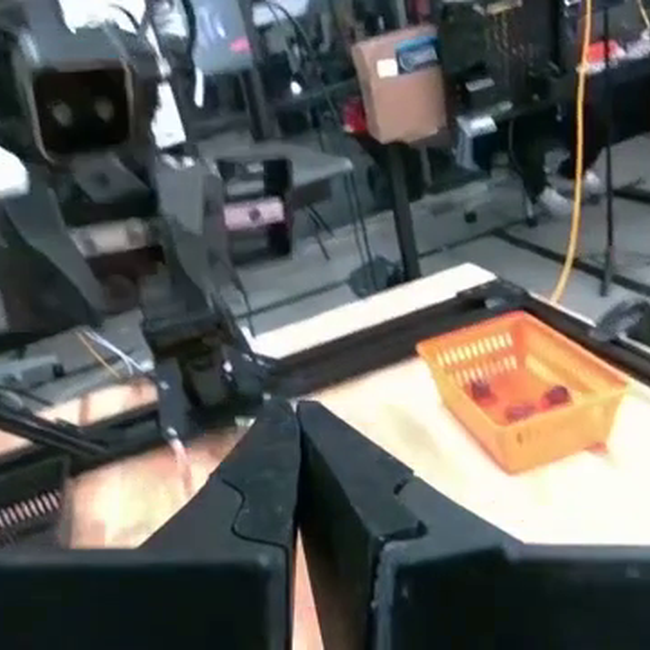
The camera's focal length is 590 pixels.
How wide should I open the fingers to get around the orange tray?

Approx. 12 cm

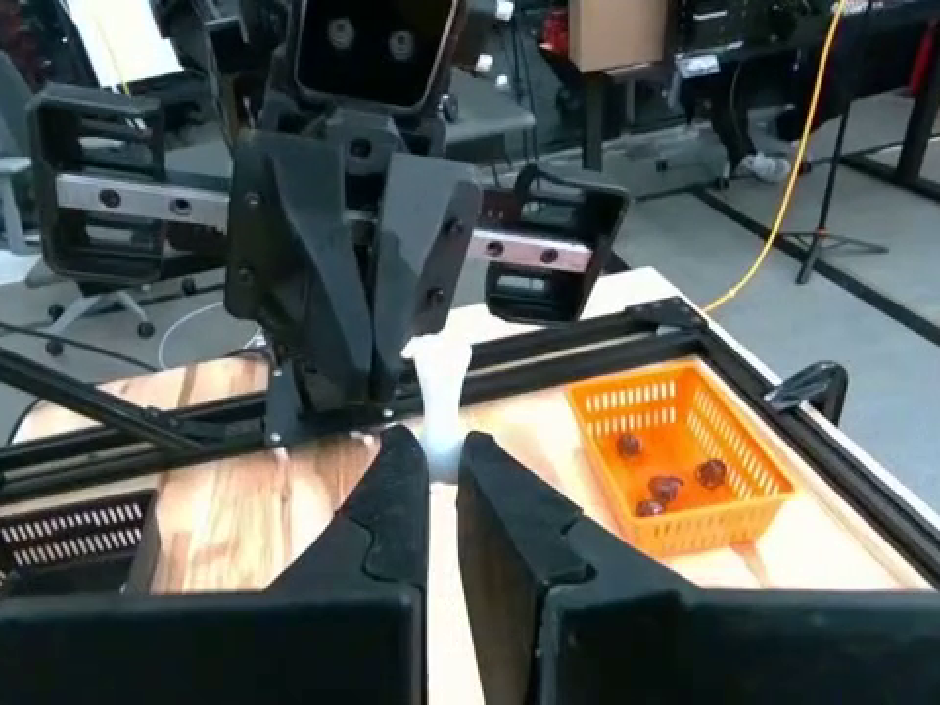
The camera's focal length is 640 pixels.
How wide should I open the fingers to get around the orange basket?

Approx. 12 cm

